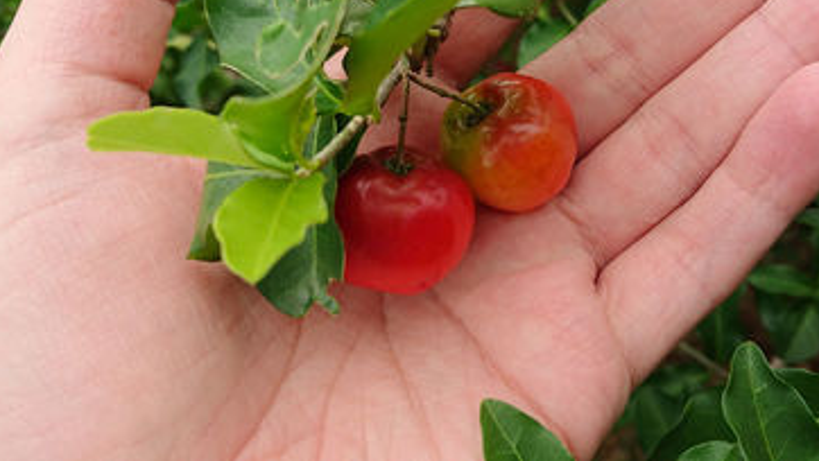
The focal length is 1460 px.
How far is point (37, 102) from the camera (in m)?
0.24
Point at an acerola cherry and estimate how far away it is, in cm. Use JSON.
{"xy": [403, 220], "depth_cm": 23.0}
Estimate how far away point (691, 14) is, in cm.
28.1
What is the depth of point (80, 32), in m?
0.24
